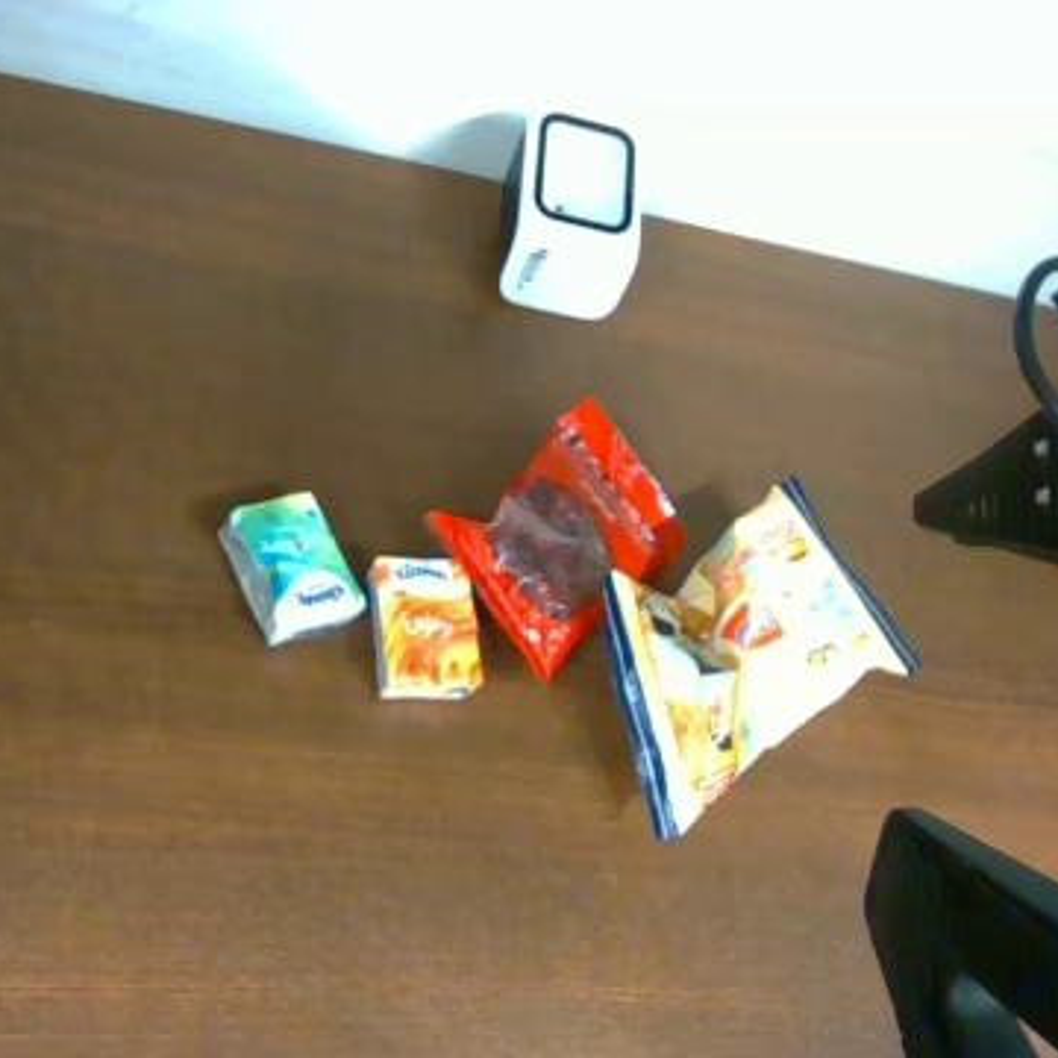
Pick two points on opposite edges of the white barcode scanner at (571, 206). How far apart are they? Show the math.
Real size ≈ 13.5 cm
Edge pixels: (568, 315), (574, 118)
Size in the image = √((574 − 568)² + (315 − 118)²) = 197 px
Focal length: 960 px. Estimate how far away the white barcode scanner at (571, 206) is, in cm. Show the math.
Depth = focal length × real size ÷ size in the image = 960 × 13.5 ÷ 197 = 65.8 cm
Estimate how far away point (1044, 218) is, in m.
0.795
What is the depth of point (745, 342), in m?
0.734
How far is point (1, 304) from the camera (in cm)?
56.9
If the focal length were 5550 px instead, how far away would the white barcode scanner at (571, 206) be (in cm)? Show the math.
Depth = focal length × real size ÷ size in the image = 5550 × 13.5 ÷ 197 = 380.3 cm
